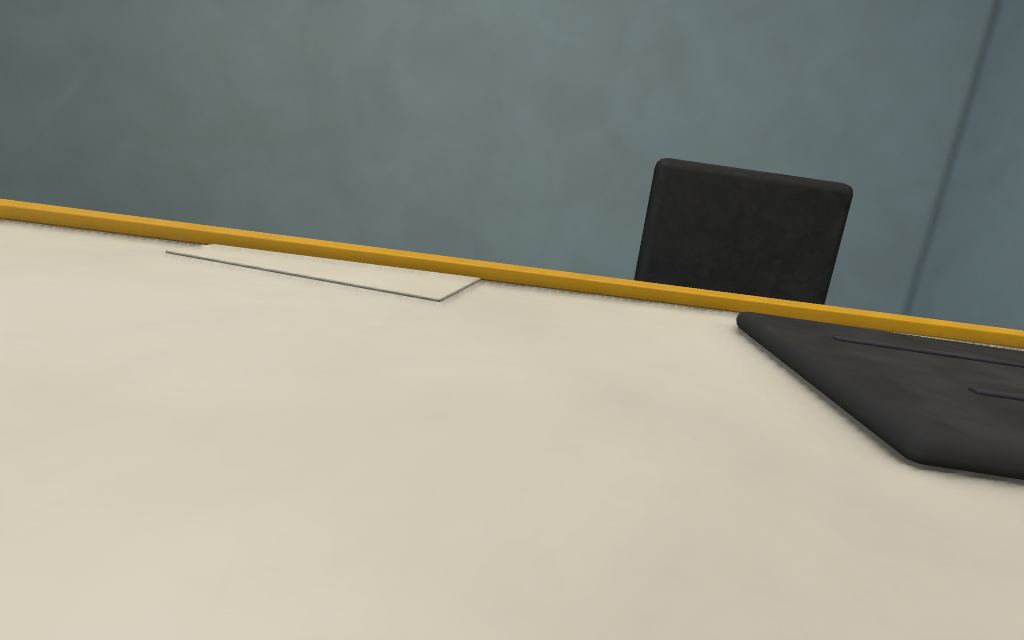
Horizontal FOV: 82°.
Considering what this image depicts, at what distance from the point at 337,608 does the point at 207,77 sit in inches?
136.34

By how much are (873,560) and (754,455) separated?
6.3cm

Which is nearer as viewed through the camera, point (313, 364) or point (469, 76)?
point (313, 364)

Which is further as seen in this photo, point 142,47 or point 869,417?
point 142,47

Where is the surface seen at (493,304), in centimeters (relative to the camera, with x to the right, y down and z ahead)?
(-1.3, -1.1, 42.9)

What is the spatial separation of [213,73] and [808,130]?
3073 mm

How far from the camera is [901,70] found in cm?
307.8

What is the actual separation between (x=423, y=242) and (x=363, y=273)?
9.168 ft

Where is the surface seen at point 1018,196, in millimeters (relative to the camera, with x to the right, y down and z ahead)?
(2355, -574, 2761)

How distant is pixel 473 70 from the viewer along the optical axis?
118.47 inches

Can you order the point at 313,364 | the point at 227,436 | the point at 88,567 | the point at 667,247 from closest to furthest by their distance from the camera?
the point at 88,567
the point at 227,436
the point at 313,364
the point at 667,247

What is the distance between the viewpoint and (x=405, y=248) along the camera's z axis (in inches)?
126.36

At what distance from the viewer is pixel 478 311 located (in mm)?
400

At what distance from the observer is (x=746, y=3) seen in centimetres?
297.7

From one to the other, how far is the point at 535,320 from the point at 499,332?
0.163 feet

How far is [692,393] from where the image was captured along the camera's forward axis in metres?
0.290

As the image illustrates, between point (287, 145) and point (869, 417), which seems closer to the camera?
point (869, 417)

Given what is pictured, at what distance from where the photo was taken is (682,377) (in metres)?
0.314

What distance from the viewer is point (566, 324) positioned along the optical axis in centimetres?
39.8

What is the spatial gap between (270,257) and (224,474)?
342mm

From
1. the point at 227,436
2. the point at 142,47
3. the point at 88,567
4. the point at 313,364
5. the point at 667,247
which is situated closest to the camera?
the point at 88,567

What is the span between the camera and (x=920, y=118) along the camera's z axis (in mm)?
3138

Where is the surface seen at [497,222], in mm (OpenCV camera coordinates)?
(-78, -524, 3193)
